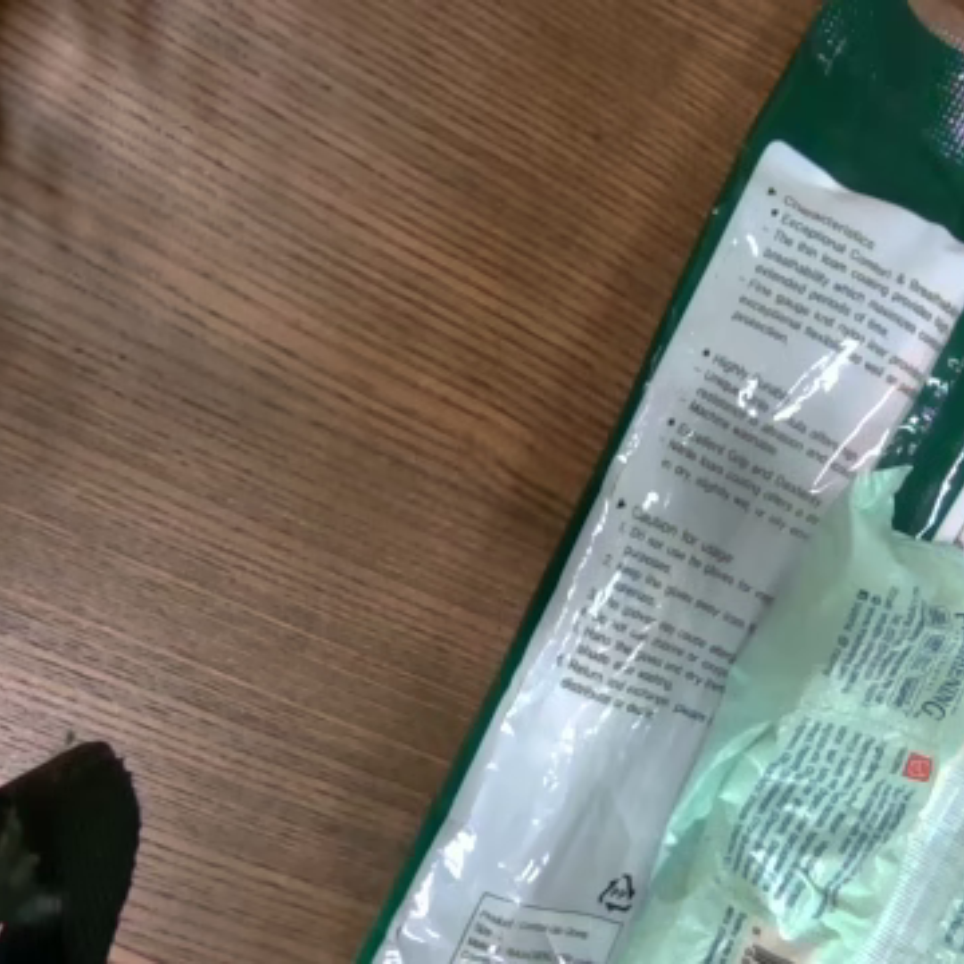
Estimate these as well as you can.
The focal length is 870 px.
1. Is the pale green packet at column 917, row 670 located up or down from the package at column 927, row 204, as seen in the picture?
down
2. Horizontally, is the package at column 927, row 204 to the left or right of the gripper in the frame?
right
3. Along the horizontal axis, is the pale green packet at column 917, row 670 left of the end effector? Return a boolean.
false
